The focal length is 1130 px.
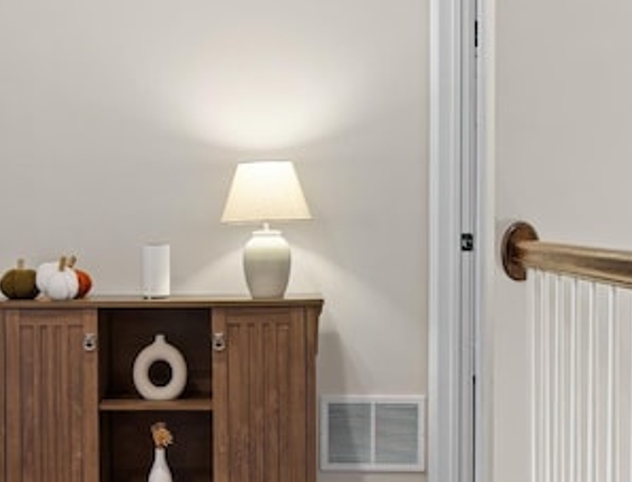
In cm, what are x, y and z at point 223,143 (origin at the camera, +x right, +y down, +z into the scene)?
(-33, -34, 400)

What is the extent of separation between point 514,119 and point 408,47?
1359 millimetres

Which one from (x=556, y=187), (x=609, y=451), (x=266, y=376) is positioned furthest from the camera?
(x=266, y=376)

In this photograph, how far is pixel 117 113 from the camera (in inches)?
157

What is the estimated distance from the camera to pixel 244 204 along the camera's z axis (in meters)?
3.71

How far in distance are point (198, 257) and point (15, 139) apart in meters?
0.77

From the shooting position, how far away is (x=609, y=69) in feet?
9.00

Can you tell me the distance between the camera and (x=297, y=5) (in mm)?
4008

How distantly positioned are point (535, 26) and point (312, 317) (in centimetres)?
129

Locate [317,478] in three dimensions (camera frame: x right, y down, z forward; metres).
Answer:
(0.00, 0.80, 3.81)

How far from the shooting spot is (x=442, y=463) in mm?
3907

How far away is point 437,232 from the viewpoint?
3897 millimetres

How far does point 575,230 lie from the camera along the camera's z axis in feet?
8.91

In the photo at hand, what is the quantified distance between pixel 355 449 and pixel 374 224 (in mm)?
799

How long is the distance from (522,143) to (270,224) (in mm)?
1417

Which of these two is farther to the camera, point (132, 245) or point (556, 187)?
point (132, 245)

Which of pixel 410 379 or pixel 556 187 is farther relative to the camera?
pixel 410 379

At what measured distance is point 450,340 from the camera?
387 centimetres

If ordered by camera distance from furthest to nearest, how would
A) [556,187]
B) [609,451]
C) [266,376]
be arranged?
1. [266,376]
2. [556,187]
3. [609,451]

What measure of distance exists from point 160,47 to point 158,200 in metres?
0.54

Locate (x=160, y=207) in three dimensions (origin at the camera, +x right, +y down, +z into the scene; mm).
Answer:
(-552, -120, 3987)

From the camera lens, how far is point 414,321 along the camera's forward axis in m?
4.02

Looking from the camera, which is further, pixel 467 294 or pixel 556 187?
pixel 467 294
